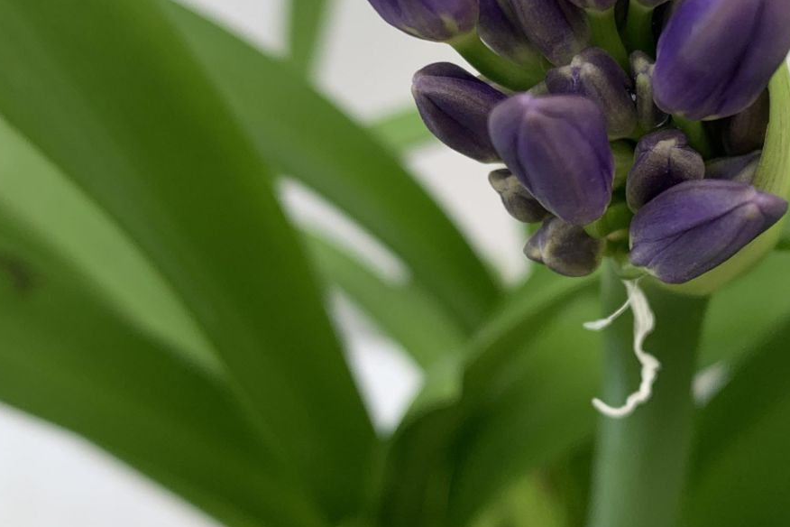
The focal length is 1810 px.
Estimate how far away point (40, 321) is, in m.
0.266
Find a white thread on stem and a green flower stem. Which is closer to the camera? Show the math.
White thread on stem: pixel (640, 352), depth ≈ 18.9 cm
Green flower stem: pixel (629, 507), depth ≈ 23.7 cm
Comparison: 18.9 < 23.7
Closer to the camera: white thread on stem
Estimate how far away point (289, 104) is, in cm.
28.8
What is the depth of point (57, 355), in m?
0.267
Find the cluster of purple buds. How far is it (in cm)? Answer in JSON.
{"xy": [593, 23], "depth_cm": 18.1}
